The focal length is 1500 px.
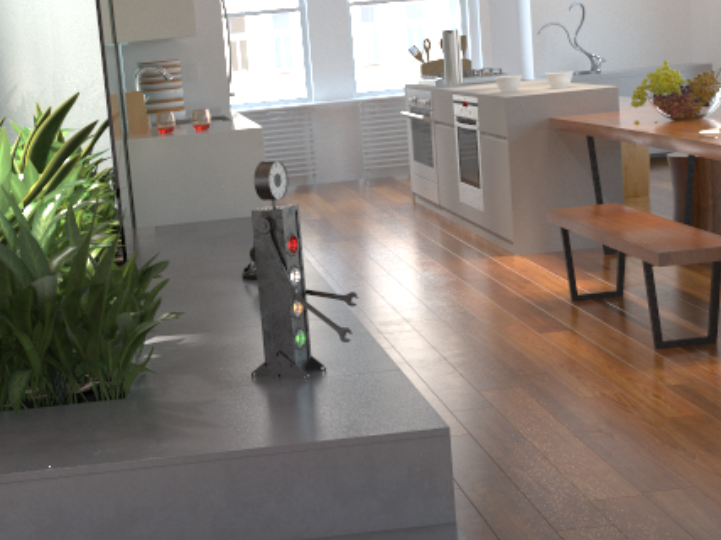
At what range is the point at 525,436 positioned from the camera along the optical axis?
14.9ft

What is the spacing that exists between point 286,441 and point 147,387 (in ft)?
2.43

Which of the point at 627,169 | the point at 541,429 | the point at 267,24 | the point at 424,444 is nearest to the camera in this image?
the point at 424,444

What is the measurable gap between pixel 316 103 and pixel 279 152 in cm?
51

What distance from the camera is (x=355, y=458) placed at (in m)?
3.27

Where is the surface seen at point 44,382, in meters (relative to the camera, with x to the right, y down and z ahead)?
(-0.81, 0.29, 3.80)

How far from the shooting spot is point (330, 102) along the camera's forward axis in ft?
40.7

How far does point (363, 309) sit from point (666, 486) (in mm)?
2951

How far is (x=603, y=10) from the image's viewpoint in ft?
40.3

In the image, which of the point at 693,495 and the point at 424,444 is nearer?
the point at 424,444

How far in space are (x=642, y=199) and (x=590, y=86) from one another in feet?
6.24

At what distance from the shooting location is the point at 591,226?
19.9ft

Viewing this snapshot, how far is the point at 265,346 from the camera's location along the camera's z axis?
390 cm

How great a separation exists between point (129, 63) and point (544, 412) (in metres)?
5.70

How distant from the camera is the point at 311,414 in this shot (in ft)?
11.5

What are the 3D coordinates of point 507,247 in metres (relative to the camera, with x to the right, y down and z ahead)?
(0.79, -0.12, 8.18)

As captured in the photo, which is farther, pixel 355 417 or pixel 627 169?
pixel 627 169

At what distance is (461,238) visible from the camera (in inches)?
345

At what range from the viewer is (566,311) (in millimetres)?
6389

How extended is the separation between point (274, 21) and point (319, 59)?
501 mm

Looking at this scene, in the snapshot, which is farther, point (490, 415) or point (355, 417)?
point (490, 415)

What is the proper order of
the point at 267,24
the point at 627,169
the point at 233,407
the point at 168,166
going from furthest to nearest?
the point at 267,24 > the point at 627,169 > the point at 168,166 > the point at 233,407

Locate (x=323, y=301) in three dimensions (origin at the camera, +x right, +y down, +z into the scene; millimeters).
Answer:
(-124, 104, 4966)
